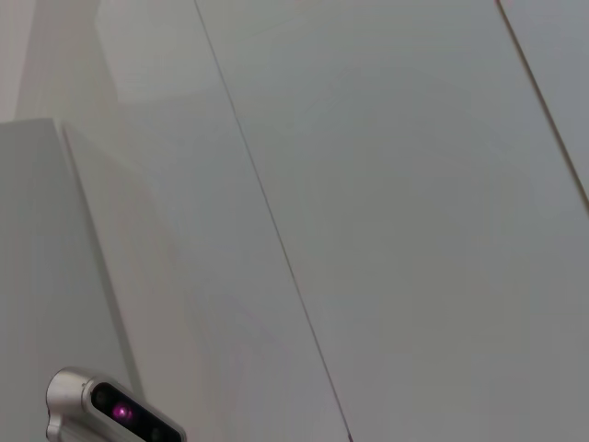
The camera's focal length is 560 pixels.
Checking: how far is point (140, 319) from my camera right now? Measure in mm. Roughly 1206 mm
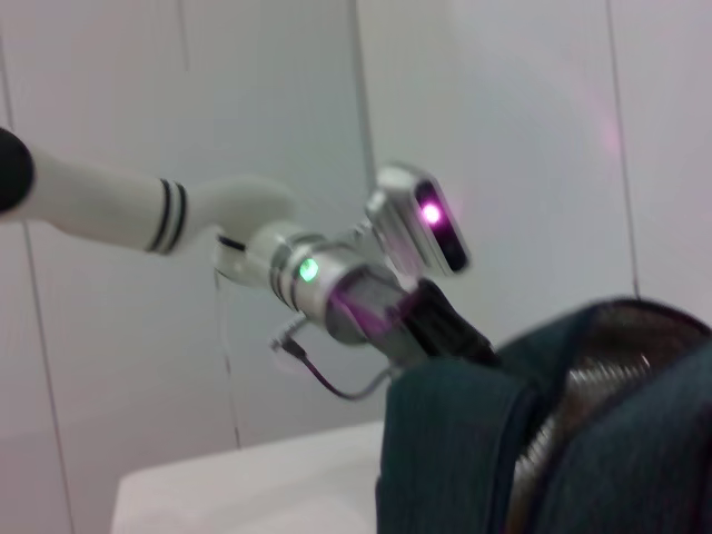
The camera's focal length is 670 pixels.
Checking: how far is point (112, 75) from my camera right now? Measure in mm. Roughly 1408 mm
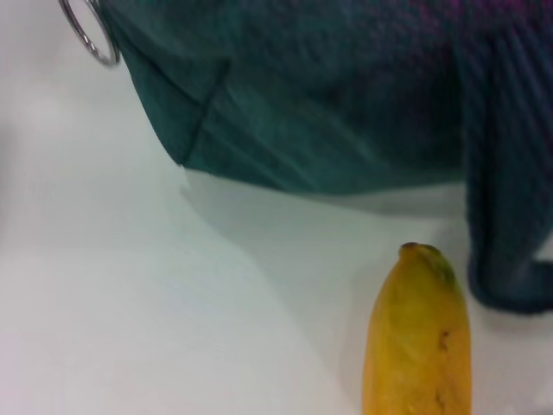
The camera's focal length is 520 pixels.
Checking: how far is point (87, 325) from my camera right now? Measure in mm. Roughly 212 mm
